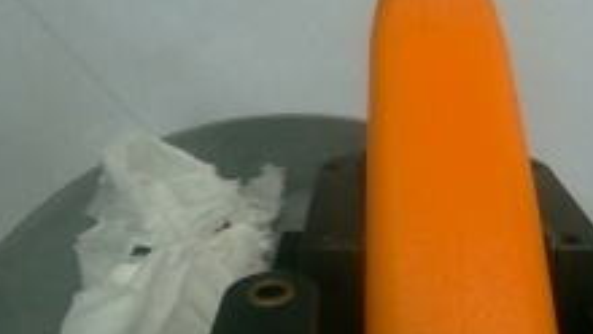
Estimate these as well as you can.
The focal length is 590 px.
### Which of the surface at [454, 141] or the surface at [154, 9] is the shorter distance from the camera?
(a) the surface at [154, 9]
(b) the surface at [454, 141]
(b) the surface at [454, 141]

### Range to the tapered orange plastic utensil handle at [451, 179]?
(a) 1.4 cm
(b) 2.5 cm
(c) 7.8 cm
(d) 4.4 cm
(c) 7.8 cm

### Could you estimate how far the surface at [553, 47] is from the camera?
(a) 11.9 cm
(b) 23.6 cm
(b) 23.6 cm

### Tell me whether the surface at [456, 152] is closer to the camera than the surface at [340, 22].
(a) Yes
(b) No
(a) Yes

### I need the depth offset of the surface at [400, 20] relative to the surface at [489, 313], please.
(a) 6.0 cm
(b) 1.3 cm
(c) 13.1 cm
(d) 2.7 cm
(d) 2.7 cm

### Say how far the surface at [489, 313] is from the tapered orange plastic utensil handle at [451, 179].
1.9 cm.

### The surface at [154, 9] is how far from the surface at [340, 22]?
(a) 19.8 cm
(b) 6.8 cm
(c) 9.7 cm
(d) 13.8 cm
(c) 9.7 cm

